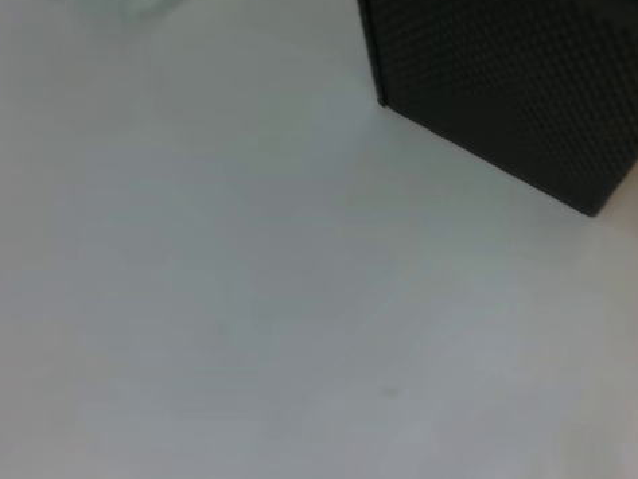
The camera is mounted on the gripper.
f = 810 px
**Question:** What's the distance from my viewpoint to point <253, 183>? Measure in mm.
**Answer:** 241 mm.

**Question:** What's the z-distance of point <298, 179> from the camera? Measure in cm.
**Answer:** 23.9 cm, roughly.

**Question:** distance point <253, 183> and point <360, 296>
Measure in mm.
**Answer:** Looks like 47 mm.

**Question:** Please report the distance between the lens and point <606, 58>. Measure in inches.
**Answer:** It's 5.6 in away.

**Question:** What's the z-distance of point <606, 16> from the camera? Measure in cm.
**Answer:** It's roughly 13.1 cm from the lens.

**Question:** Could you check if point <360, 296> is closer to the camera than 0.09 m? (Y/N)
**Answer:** N.

